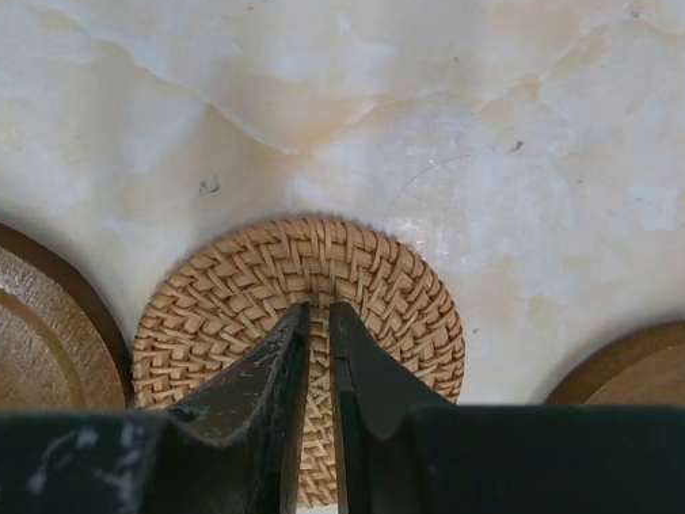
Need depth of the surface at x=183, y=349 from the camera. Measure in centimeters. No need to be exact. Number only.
15
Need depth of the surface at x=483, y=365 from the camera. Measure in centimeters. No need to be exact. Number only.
17
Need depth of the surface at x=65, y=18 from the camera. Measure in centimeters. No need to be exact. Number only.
12
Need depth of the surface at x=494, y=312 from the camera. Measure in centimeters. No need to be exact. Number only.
17
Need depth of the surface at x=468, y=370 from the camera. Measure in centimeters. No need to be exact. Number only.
17
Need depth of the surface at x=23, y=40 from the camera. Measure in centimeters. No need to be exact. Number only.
12
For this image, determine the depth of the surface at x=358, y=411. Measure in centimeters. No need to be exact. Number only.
8
